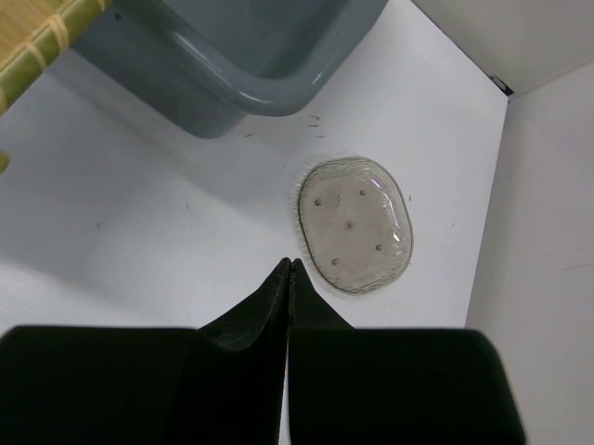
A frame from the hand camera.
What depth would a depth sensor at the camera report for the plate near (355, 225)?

15.9 in

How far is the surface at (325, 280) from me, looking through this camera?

14.7 in

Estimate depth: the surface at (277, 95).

8.5 in

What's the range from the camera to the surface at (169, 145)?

12.7 in

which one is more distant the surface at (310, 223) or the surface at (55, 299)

the surface at (310, 223)

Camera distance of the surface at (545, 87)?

23.9 in

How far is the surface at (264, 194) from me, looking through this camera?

14.1 in

